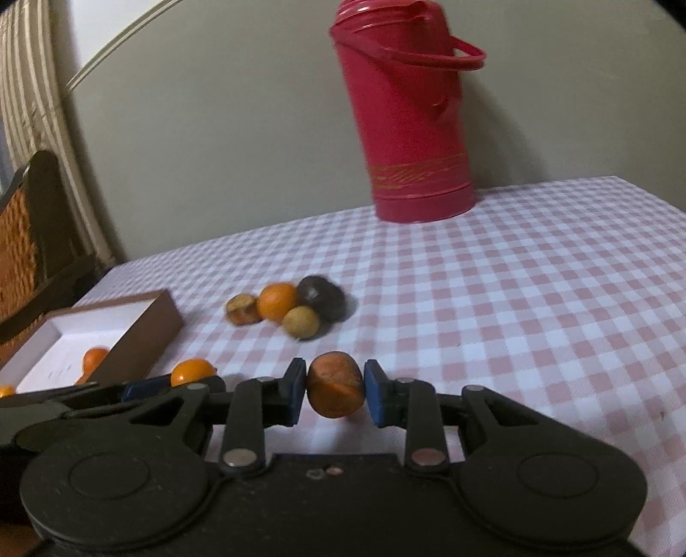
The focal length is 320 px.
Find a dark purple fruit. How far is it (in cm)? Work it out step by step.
Pixel: (317, 292)
Opposite edges: (301, 280), (345, 314)
Span in pixels = sqrt((345 - 301)^2 + (314 - 280)^2) = 56 px
Actual span ≈ 4.4 cm
Distance = focal length * actual span / span in pixels = 320 * 4.4 / 56 = 25.1 cm
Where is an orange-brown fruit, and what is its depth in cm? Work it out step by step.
Pixel: (277, 298)
Opposite edges: (262, 316), (292, 284)
Span in pixels = sqrt((292 - 262)^2 + (316 - 284)^2) = 44 px
Actual span ≈ 3.7 cm
Distance = focal length * actual span / span in pixels = 320 * 3.7 / 44 = 26.9 cm
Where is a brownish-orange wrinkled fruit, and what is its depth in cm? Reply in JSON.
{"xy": [334, 378], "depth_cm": 12.7}
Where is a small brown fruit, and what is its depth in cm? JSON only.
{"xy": [241, 308], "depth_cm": 27.5}
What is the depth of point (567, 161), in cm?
41.9
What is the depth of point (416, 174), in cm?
36.7
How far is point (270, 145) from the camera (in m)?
0.52
